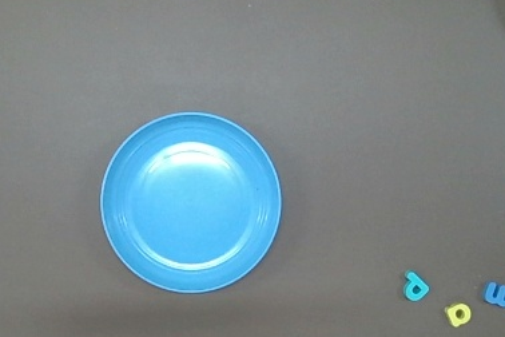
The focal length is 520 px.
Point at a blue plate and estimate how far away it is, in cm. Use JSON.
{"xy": [191, 203], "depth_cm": 58.3}
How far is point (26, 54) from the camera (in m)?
0.579
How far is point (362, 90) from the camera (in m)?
0.578
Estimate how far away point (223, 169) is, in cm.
57.9
